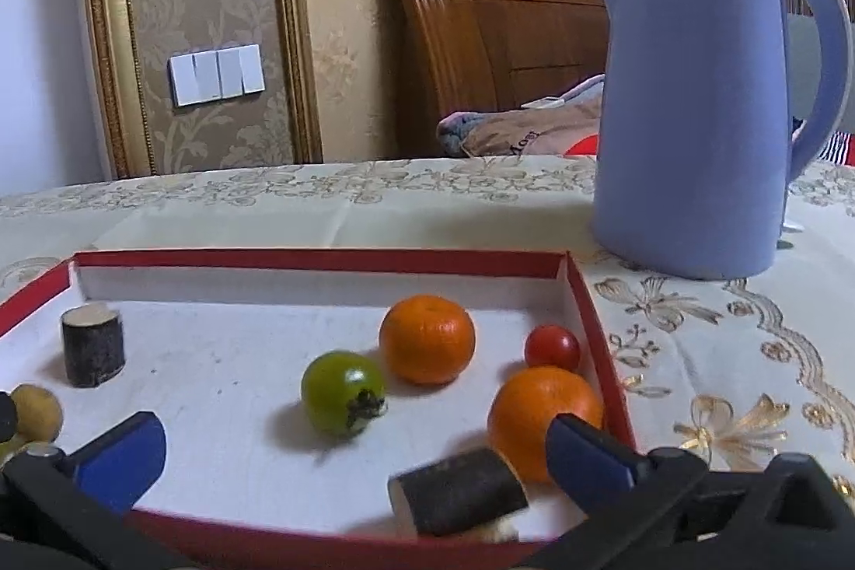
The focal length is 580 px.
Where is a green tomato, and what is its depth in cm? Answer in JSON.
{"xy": [343, 385], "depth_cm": 22.0}
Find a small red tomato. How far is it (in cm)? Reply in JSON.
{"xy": [550, 346], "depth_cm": 24.3}
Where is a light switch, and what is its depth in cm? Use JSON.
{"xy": [205, 61], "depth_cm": 95.0}
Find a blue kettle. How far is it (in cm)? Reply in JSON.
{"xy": [697, 160], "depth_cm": 31.1}
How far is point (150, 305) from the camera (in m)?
0.35
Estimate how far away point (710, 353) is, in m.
0.25
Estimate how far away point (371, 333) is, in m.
0.30
